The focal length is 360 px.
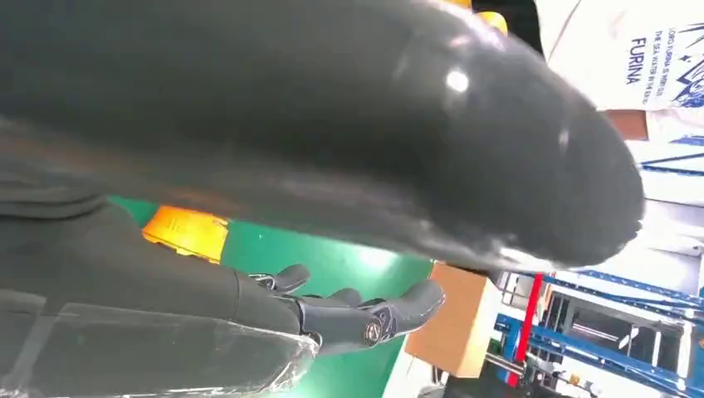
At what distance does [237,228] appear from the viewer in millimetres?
326

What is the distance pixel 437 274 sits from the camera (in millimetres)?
810

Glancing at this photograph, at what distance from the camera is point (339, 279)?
19.31 inches

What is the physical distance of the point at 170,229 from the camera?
0.218 metres

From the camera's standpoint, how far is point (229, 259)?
0.330m

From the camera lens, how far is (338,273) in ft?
1.588
